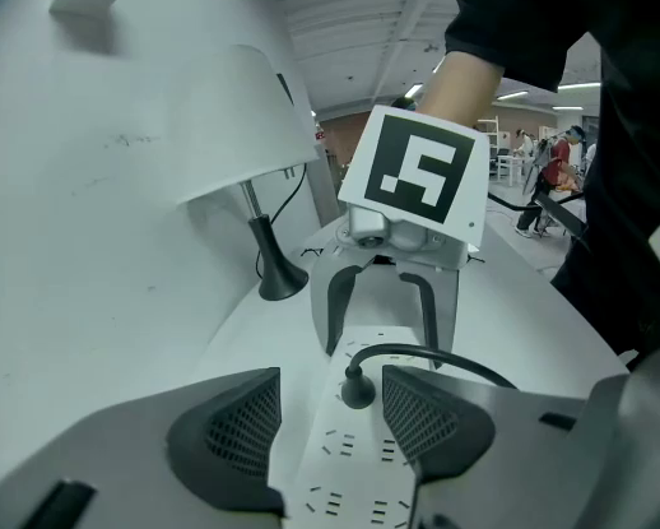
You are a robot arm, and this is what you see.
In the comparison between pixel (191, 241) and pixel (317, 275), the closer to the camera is pixel (317, 275).
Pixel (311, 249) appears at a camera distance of 45.5 centimeters.
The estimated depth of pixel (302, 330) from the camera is 24.8 centimeters.
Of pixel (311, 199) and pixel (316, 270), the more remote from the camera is pixel (311, 199).
